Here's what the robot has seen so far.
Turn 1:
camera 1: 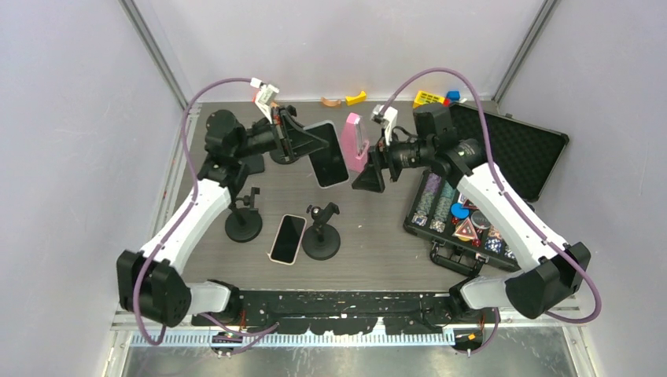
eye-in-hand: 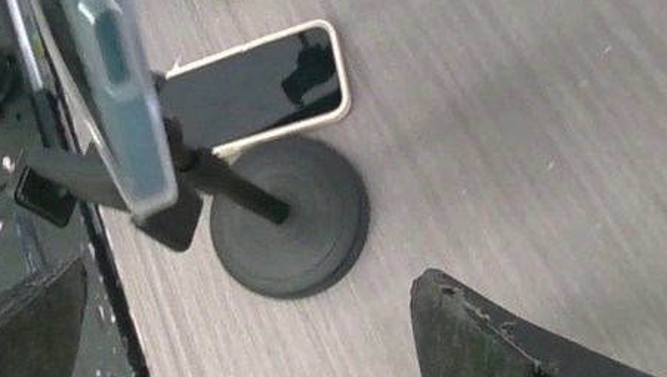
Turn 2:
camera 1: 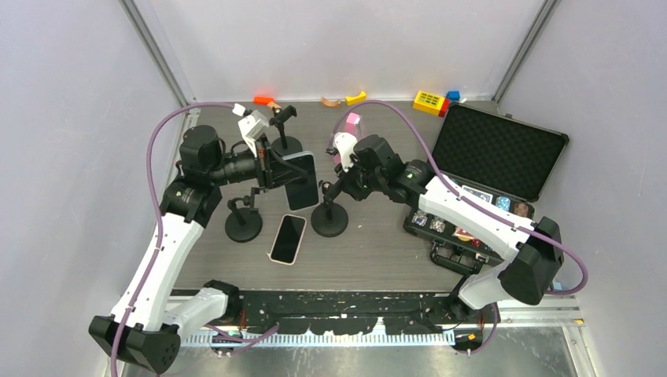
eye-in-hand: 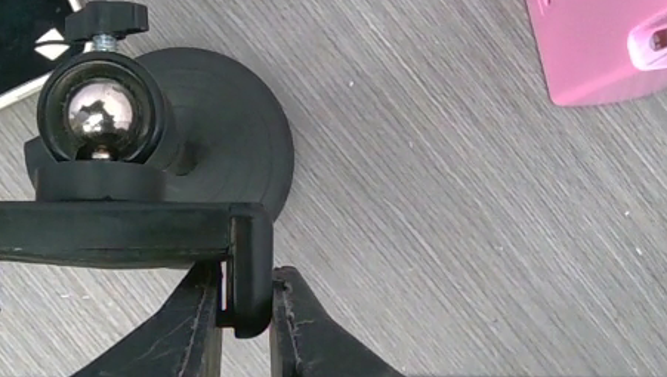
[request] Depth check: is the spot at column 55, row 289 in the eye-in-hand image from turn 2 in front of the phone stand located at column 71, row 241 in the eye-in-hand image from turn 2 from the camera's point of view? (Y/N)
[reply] N
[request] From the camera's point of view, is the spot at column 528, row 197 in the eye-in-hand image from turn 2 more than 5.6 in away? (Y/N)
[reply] Y
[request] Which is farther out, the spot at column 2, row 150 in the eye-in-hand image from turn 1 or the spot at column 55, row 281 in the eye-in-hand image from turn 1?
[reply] the spot at column 2, row 150 in the eye-in-hand image from turn 1
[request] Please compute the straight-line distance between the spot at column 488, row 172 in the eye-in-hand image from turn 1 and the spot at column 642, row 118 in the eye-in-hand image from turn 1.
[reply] 3.6 in
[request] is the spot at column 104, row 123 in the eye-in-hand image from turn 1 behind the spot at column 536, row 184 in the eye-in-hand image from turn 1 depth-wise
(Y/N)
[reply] N
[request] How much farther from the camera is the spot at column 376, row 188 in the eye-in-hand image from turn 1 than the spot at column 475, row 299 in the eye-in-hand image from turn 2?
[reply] 3.2 in
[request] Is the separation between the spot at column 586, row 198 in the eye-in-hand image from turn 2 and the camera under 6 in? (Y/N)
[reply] N
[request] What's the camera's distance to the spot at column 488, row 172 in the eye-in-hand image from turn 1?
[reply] 16.3 in
